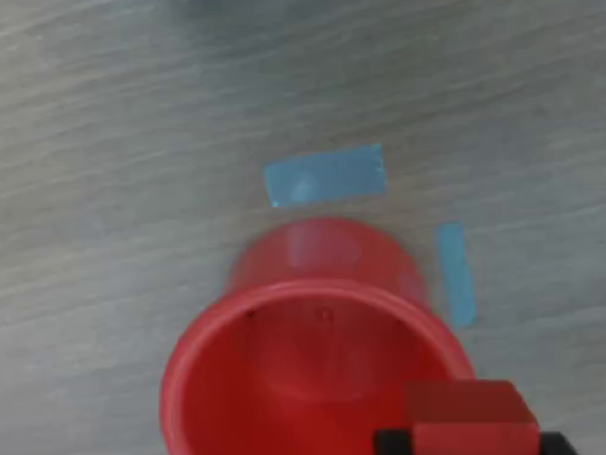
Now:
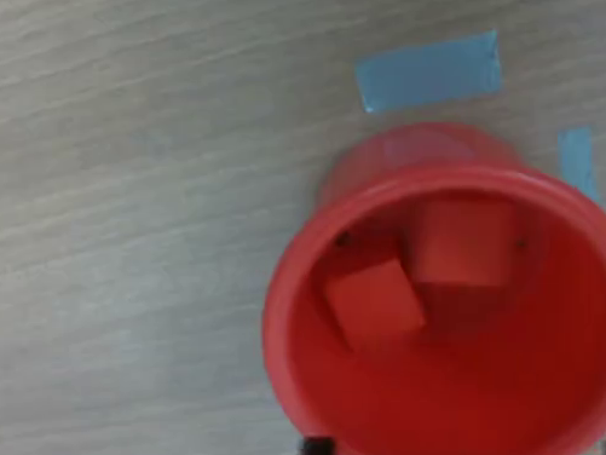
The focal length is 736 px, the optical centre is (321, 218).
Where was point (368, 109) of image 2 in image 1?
[274, 204]
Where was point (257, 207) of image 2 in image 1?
[180, 284]
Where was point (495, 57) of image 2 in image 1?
[380, 164]
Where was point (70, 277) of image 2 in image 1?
[15, 342]
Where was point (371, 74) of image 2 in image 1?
[277, 175]
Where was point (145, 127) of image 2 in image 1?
[81, 215]
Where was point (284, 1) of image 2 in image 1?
[201, 115]
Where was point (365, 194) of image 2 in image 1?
[246, 302]
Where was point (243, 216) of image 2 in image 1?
[168, 291]
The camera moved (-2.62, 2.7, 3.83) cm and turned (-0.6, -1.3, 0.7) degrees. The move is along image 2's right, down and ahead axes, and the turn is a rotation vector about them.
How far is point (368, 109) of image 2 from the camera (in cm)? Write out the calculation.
Match in image 1: (274, 204)
Lens distortion: small
Corrected for the turn = (274, 204) rotated by (0.6, 1.3, -0.7) degrees = (291, 197)
Parallax in y = 197 − 109 = 88 px
Pixels from centre = 197 − 218 = -21 px
Depth = (focal length × move down − pixels from centre × move ahead) ÷ parallax = (736 × 2.7 − (-21) × 3.83) ÷ 88 = (1987.2 − (-80.43)) ÷ 88 = 2067.63 ÷ 88 = 23.5 cm
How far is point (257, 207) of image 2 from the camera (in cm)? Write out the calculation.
Match in image 1: (180, 284)
Lens distortion: small
Corrected for the turn = (180, 284) rotated by (0.6, 1.3, -0.7) degrees = (198, 278)
Parallax in y = 278 − 207 = 71 px
Pixels from centre = 278 − 218 = 60 px
Depth = (focal length × move down − pixels from centre × move ahead) ÷ parallax = (736 × 2.7 − 60 × 3.83) ÷ 71 = (1987.2 − 229.8) ÷ 71 = 1757.4 ÷ 71 = 24.8 cm
